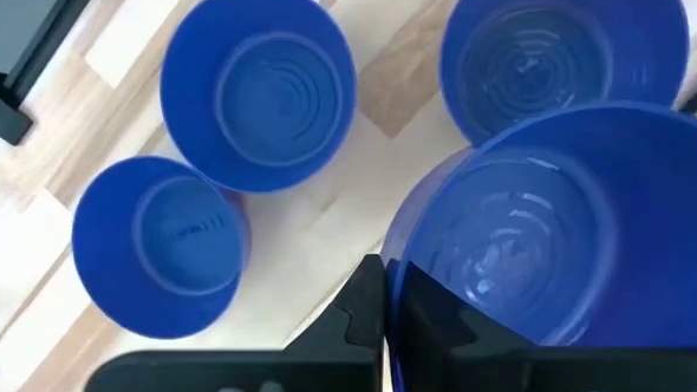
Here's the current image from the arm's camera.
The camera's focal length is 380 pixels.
Q: Give the depth of the surface at <409, 19> relative to the camera.
a) 151 millimeters
b) 91 millimeters
c) 55 millimeters
d) 248 millimeters
A: d)
Q: Do you think the surface at <386, 155> or the surface at <608, 305> is closer to the camera?
a) the surface at <608, 305>
b) the surface at <386, 155>
A: a)
Q: Measure the surface at <608, 305> to the surface at <313, 97>, straight line.
a) 78 millimeters
b) 200 millimeters
c) 125 millimeters
A: b)
Q: Give the depth of the surface at <313, 97> relative to the camera.
a) 154 millimeters
b) 92 millimeters
c) 259 millimeters
d) 434 millimeters
A: c)
Q: For this image, determine the depth of the surface at <70, 24>.
a) 276 millimeters
b) 171 millimeters
c) 443 millimeters
A: a)
Q: Range to the surface at <10, 124>?
a) 280 millimeters
b) 441 millimeters
A: a)
Q: Say the depth of the surface at <60, 12>.
a) 275 millimeters
b) 391 millimeters
A: a)
